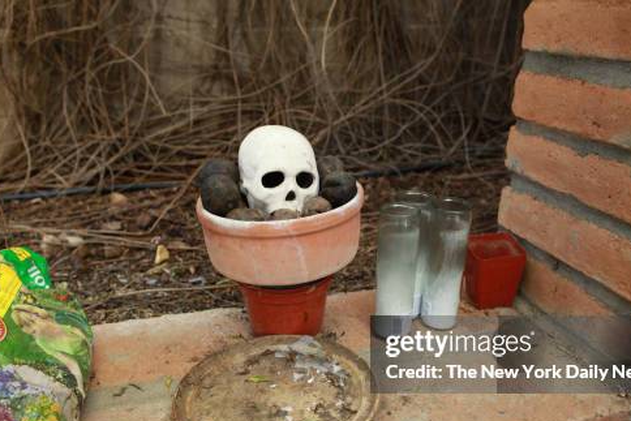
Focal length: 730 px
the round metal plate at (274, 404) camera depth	103.1cm.
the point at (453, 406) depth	107.3cm.
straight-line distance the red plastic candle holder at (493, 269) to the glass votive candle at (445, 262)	13.4cm.
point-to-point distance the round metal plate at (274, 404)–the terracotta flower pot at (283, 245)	22.8cm.
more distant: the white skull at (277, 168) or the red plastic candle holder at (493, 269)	The red plastic candle holder.
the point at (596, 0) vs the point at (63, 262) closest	The point at (596, 0).
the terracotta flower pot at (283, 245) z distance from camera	106.1cm.
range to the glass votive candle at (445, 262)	117.1cm.
